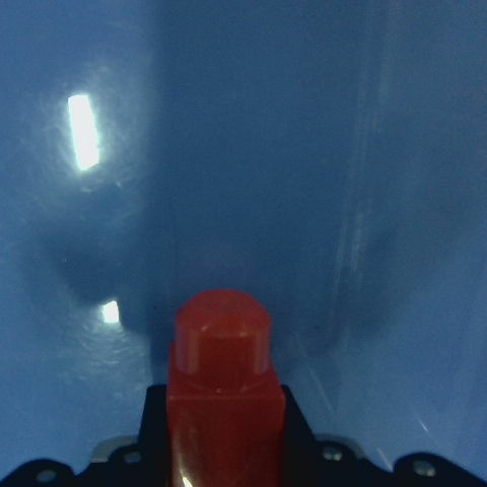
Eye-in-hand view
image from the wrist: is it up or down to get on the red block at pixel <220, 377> Head up to aim at the red block at pixel <220, 377>.
